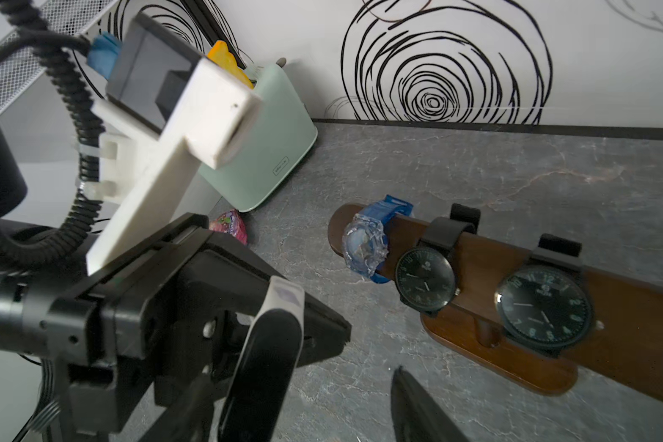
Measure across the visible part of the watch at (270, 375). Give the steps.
Real size ≈ 1.8 cm
Edges: (237, 364), (289, 382)
Apparent size = √((289 − 237)² + (382 − 364)²) = 55 px
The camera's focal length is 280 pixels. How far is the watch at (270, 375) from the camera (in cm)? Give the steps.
Distance from the camera = focal length × real size ÷ apparent size = 280 × 1.8 ÷ 55 = 9.2 cm
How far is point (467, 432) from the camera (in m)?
0.254
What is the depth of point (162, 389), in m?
0.125
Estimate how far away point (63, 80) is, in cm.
10.3
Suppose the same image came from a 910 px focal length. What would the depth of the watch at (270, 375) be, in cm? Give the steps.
Distance from the camera = focal length × real size ÷ apparent size = 910 × 1.8 ÷ 55 = 29.8 cm
